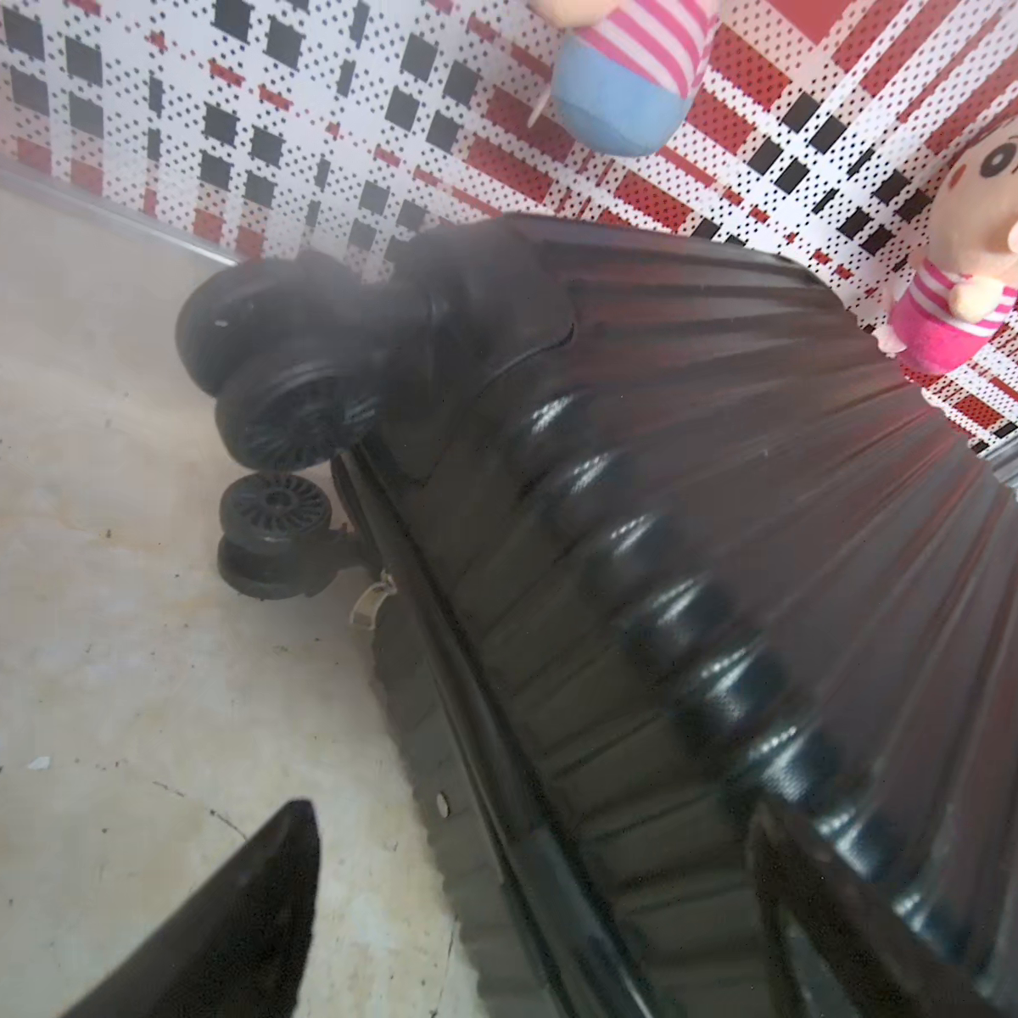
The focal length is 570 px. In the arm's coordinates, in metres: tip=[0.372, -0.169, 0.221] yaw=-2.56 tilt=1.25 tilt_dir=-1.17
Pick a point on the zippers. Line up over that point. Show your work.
Zippers: pixel (467, 707)
Where the gripper would land: (276, 961)
Offset right in the picture ≈ 0.021 m
Offset up in the picture ≈ 0.054 m
Picture right, in the arm's axes = (cos(yaw), sin(yaw)) = (cos(-2.56), sin(-2.56)) = (-0.836, -0.549)
Picture up, in the arm's axes = (-sin(yaw), cos(yaw)) = (0.549, -0.836)
Move = offset right · picture right + offset up · picture up = 0.021 · (-0.836, -0.549) + 0.054 · (0.549, -0.836) = (0.012, -0.057) m
Goal = tip + move = (0.372, -0.169) + (0.012, -0.057) = (0.384, -0.226) m
Distance to move = √(0.012² + (-0.057)²) = 0.058 m
Lined up already (within 0.02 m)? 0.058 ≥ 0.02, so no
